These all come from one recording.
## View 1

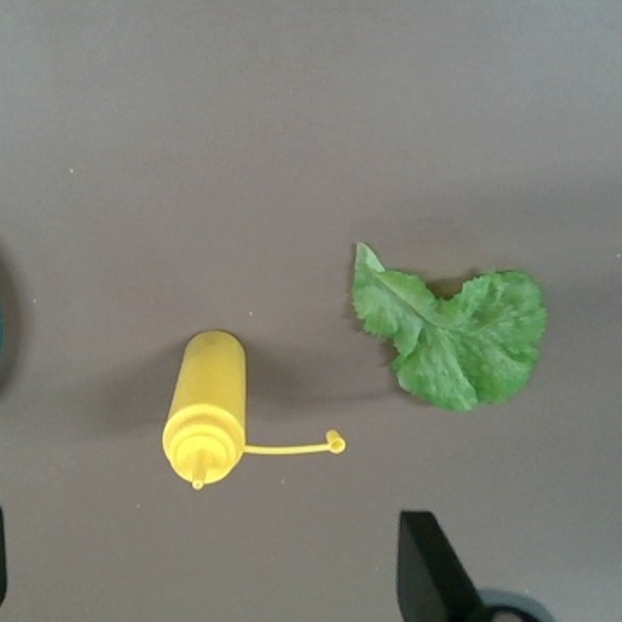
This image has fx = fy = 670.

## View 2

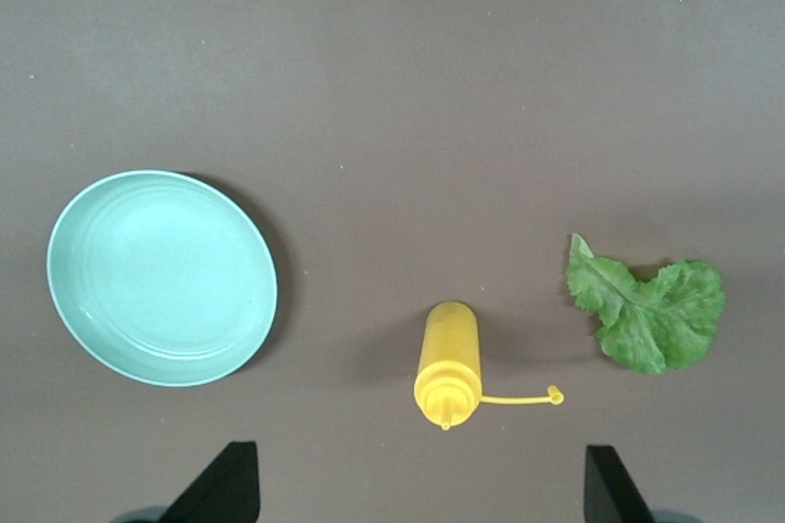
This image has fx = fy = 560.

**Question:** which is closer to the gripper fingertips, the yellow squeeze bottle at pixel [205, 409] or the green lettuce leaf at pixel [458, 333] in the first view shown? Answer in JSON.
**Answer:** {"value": "yellow squeeze bottle"}

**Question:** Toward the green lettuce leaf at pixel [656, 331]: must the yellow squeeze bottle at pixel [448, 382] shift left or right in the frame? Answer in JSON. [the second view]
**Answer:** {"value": "right"}

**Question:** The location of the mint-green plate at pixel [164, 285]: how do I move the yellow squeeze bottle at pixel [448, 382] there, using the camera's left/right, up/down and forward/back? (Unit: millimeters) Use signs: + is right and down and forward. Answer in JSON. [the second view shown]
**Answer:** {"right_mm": -263, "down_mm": -60, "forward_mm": 125}

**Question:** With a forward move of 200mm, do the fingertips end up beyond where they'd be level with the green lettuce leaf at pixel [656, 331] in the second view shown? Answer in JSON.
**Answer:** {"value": false}

